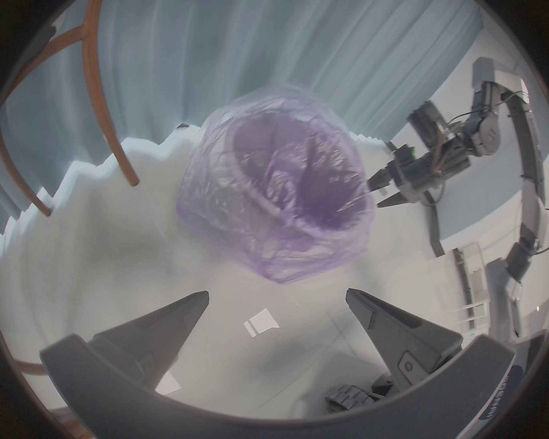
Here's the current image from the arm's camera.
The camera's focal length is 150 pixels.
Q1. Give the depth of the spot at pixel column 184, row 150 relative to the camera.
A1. About 42.5 cm

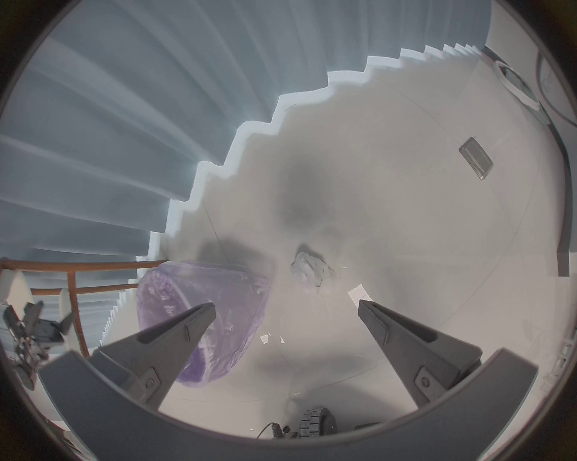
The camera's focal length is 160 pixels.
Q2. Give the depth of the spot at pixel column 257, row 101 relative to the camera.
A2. About 36.1 cm

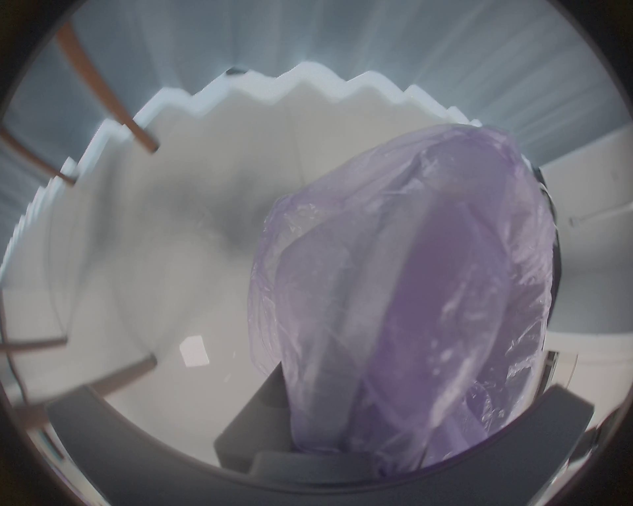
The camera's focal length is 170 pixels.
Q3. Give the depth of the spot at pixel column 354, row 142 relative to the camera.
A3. About 33.5 cm

